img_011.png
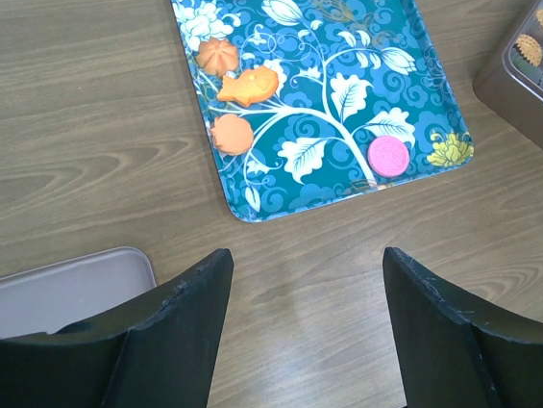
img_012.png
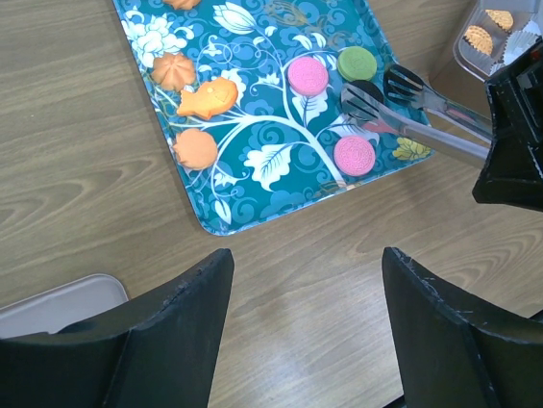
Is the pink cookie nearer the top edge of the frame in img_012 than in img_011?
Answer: yes
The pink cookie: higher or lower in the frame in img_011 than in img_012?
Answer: lower
